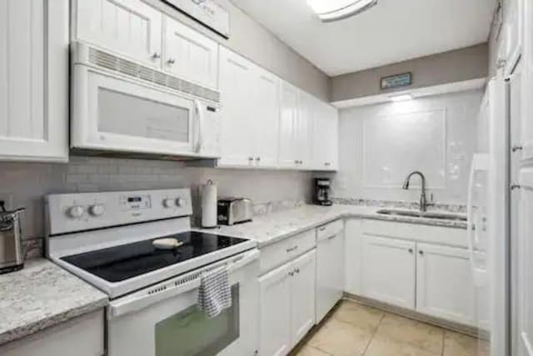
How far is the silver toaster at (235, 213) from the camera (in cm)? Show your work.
Edges: (217, 211), (252, 211)
Physical size ≈ 25.3 cm
Apparent size = 252 - 217 = 35 px
Focal length ≈ 290 px
Distance = focal length * physical size / apparent size = 290 * 25.3 / 35 = 209.6 cm
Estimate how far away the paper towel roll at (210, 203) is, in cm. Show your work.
Edges: (209, 179), (209, 228)
Physical size ≈ 32.1 cm
Apparent size = 228 - 179 = 49 px
Distance = focal length * physical size / apparent size = 290 * 32.1 / 49 = 190.0 cm
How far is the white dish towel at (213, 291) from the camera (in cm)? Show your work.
Edges: (213, 269), (216, 316)
Physical size ≈ 20.2 cm
Apparent size = sqrt((216 - 213)^2 + (316 - 269)^2) = 47 px
Distance = focal length * physical size / apparent size = 290 * 20.2 / 47 = 124.6 cm
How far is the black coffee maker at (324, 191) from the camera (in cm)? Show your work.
Edges: (322, 177), (323, 205)
Physical size ≈ 33.0 cm
Apparent size = sqrt((323 - 322)^2 + (205 - 177)^2) = 28 px
Distance = focal length * physical size / apparent size = 290 * 33.0 / 28 = 341.8 cm
